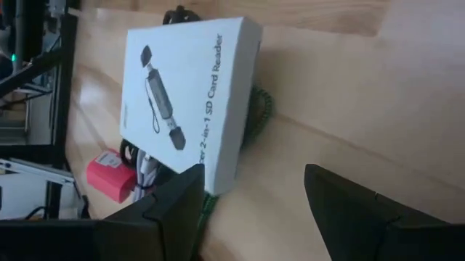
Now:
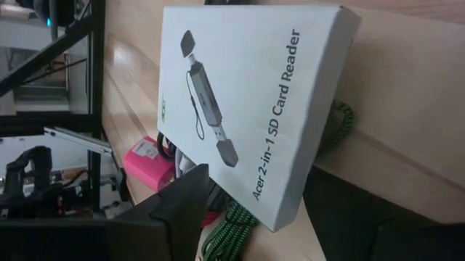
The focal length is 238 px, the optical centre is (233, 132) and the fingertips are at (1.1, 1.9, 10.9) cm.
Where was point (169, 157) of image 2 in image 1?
[131, 165]
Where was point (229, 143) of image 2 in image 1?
[179, 130]
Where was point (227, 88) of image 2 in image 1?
[176, 85]
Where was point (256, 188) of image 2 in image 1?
[199, 160]
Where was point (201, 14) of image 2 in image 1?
[156, 32]
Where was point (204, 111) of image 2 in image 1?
[159, 107]
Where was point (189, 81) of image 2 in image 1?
[147, 86]
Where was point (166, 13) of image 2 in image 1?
[129, 35]
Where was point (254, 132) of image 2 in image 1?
[196, 115]
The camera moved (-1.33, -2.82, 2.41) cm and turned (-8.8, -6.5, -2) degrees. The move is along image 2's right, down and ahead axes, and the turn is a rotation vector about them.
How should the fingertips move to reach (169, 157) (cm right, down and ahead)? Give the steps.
Match in image 1: (131, 165)
Lens distortion: small
Corrected for the turn = (131, 165) rotated by (8.8, 6.5, 2) degrees = (162, 125)
Shift in y = 125 − 157 = -32 px
Pixels from centre = 125 − 132 = -7 px
Depth = (focal length × move down − pixels from centre × move ahead) / shift = (238 × (-2.82) − (-7) × 2.41) / (-32) = (-671.16 − (-16.87)) / (-32) = -654.29 / (-32) = 20.4 cm
Right of the camera = (x − centre x) × depth / focal length = (169 − 233) × 20.4 / 238 = -5.5 cm
Down from the camera = (y − centre y) × depth / focal length = (157 − 132) × 20.4 / 238 = 2.1 cm
From the fingertips = (right, down, depth) − fingertips = (-5.5, 2.1, 20.4) − (1.1, 1.9, 10.9) = (-6.6, 0.2, 9.5) cm
Between the fingers? no
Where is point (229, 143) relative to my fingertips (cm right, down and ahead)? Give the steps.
Match in image 1: (179, 130)
Lens distortion: small
Corrected for the turn = (179, 130) rotated by (8.8, 6.5, 2) degrees = (207, 92)
Shift in y = 92 − 143 = -51 px
Pixels from centre = 92 − 132 = -40 px
Depth = (focal length × move down − pixels from centre × move ahead) / shift = (238 × (-2.82) − (-40) × 2.41) / (-51) = (-671.16 − (-96.4)) / (-51) = -574.76 / (-51) = 11.3 cm
Right of the camera = (x − centre x) × depth / focal length = (229 − 233) × 11.3 / 238 = -0.2 cm
Down from the camera = (y − centre y) × depth / focal length = (143 − 132) × 11.3 / 238 = 0.5 cm
From the fingertips = (right, down, depth) − fingertips = (-0.2, 0.5, 11.3) − (1.1, 1.9, 10.9) = (-1.3, -1.4, 0.4) cm
Between the fingers? maybe
